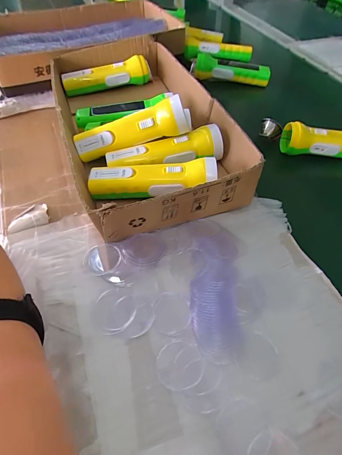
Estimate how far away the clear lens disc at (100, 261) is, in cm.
33.3
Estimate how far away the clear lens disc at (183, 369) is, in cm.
26.7
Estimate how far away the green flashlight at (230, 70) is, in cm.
61.8
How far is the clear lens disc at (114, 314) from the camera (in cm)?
29.5
